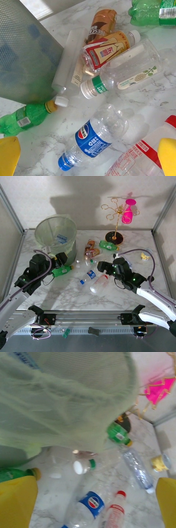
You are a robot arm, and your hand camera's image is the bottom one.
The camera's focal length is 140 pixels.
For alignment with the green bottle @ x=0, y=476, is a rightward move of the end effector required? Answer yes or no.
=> No
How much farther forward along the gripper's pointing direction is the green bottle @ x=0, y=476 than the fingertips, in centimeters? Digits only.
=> 10.8
